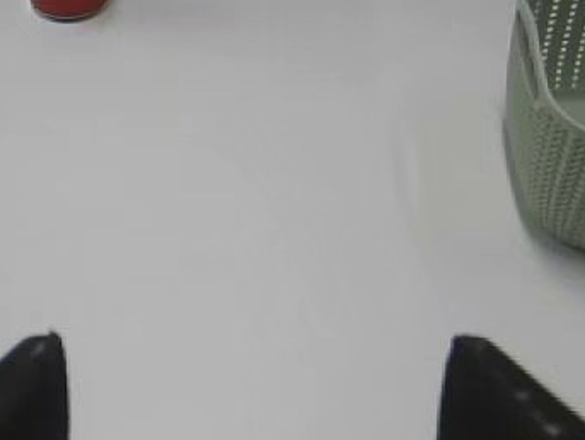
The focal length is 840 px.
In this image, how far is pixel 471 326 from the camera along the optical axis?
16.15 inches

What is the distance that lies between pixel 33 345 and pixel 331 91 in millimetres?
426

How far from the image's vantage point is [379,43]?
558mm

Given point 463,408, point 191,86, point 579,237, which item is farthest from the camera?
point 191,86

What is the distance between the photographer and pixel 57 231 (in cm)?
43.4

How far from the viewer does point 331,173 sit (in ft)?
1.558

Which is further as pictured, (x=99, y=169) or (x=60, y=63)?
(x=60, y=63)

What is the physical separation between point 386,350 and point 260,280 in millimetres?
70

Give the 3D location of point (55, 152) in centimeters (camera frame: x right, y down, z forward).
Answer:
(-13.6, -3.9, 47.2)

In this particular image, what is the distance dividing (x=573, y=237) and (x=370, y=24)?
217 mm

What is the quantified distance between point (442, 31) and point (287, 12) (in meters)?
0.106

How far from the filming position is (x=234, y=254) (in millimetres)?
430

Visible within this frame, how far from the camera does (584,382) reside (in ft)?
1.293

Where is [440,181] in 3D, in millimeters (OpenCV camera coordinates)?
(82, -22, 474)

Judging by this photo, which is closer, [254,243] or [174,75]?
[254,243]

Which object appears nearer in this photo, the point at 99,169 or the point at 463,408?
the point at 463,408

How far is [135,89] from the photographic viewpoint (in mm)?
513

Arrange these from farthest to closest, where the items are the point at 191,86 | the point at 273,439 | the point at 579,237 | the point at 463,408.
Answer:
the point at 191,86
the point at 579,237
the point at 273,439
the point at 463,408

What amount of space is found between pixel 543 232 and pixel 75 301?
0.799 ft

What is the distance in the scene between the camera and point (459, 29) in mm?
572

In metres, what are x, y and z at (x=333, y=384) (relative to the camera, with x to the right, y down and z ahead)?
(0.018, 0.074, 0.384)

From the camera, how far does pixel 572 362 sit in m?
0.401

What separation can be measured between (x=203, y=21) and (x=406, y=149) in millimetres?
175
